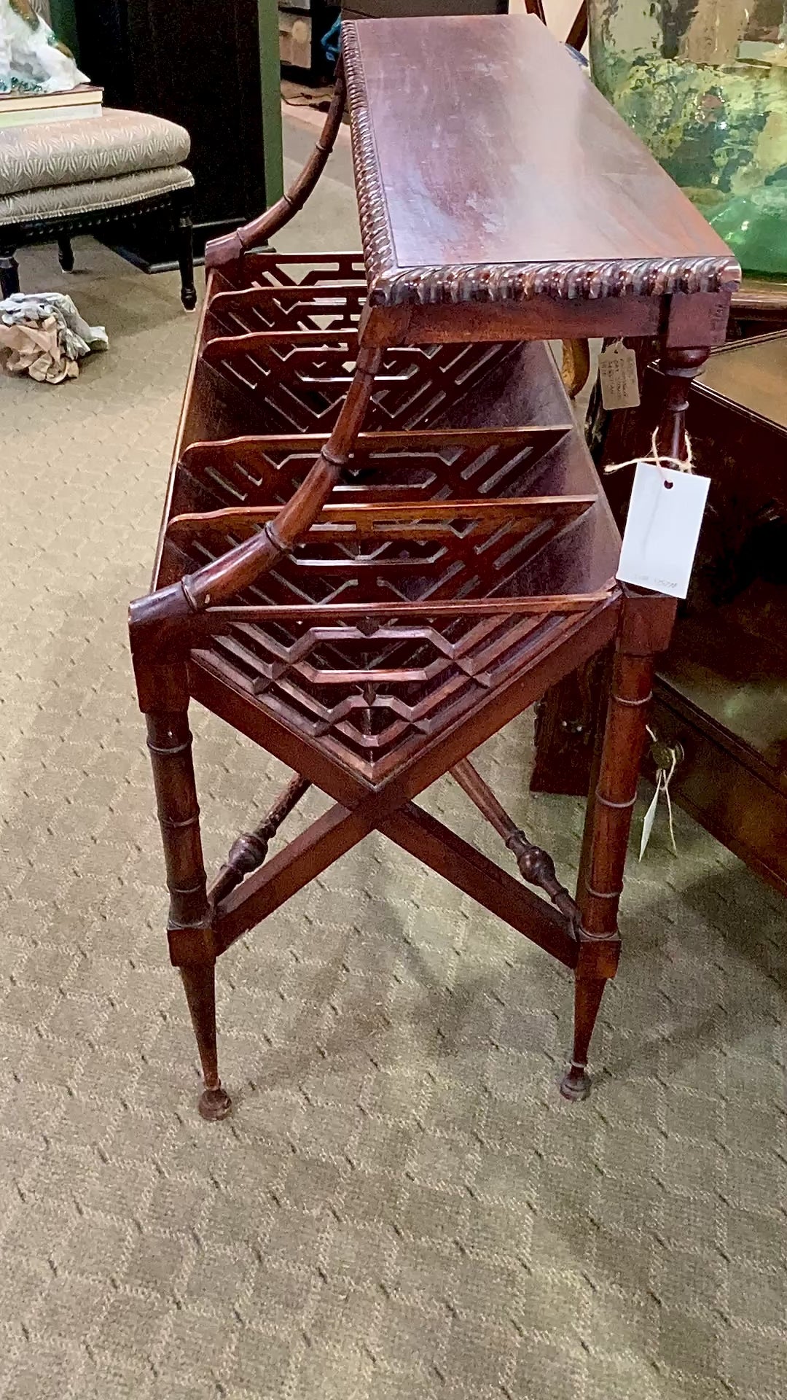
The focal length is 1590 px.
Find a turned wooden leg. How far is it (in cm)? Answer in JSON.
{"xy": [611, 814], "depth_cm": 125.6}
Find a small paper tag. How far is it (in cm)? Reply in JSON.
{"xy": [662, 529], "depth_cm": 110.1}
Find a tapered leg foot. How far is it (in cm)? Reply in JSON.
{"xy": [206, 1037], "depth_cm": 138.8}
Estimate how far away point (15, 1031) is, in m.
1.508
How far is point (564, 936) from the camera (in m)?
1.366
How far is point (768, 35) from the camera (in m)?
1.492
